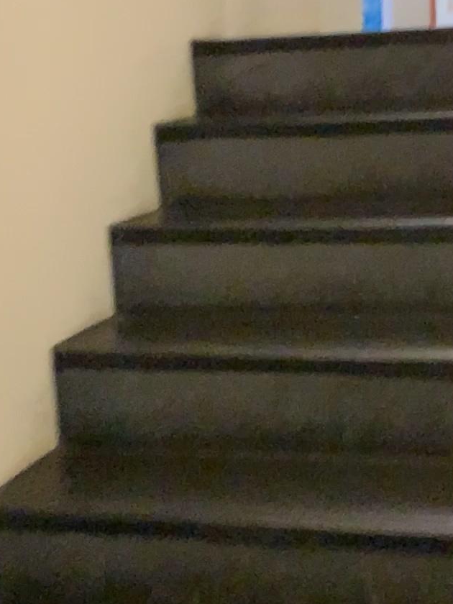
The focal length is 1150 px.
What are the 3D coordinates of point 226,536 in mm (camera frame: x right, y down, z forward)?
(1, 326, 1596)

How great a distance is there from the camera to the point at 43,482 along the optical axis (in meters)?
1.81

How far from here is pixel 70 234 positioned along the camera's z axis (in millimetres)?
2028

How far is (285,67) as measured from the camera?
8.25ft

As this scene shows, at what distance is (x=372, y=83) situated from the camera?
8.03 ft

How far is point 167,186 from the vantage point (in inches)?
92.1

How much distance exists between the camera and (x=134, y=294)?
2108 mm

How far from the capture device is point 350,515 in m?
1.60

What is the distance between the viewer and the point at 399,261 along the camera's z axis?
198 centimetres

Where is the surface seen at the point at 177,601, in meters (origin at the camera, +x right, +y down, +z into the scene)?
(-0.07, 0.42, 1.62)

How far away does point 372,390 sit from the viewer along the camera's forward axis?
69.8 inches

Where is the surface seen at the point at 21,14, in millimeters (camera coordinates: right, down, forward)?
(-322, -455, 1858)
